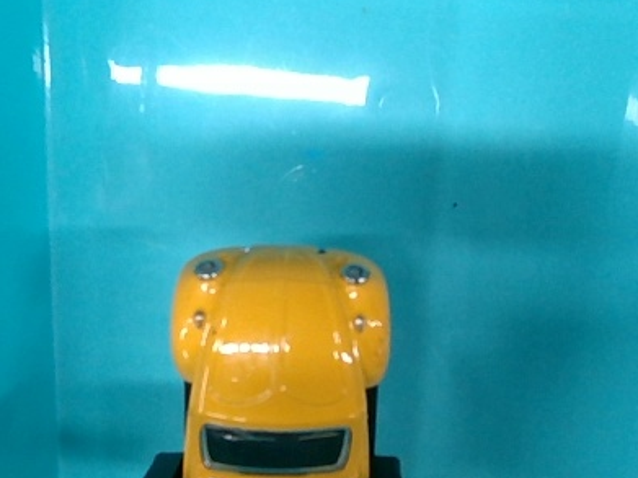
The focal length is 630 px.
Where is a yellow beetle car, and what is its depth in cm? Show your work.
Location: (279, 325)
Edge pixels: (185, 452), (369, 452)
Apparent span = 369 − 185 = 184 px
Real span ≈ 3.8 cm
Depth = focal length × real span ÷ apparent span = 630 × 3.8 ÷ 184 = 13.0 cm
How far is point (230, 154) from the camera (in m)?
0.21
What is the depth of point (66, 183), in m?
0.21
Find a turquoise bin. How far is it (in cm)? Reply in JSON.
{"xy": [536, 92], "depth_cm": 20.4}
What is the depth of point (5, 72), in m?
0.19
